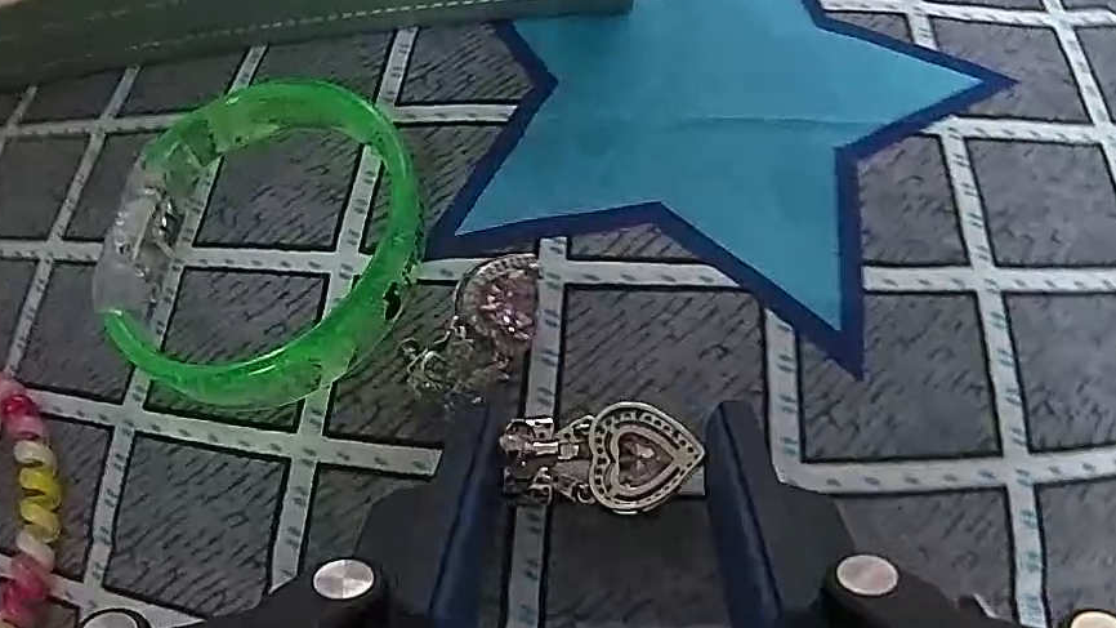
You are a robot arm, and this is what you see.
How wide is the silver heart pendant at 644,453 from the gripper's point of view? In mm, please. The silver heart pendant at 644,453 is approximately 18 mm in width.
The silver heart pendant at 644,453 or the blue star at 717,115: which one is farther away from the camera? In terms of distance to the camera, between the silver heart pendant at 644,453 and the blue star at 717,115 the larger belongs to the blue star.
